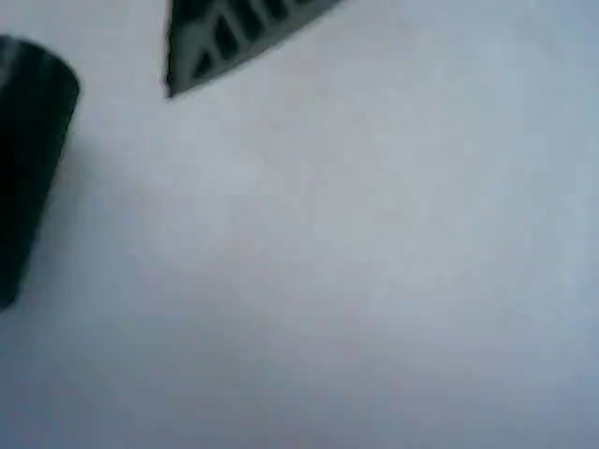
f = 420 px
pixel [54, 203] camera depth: 18.2 cm
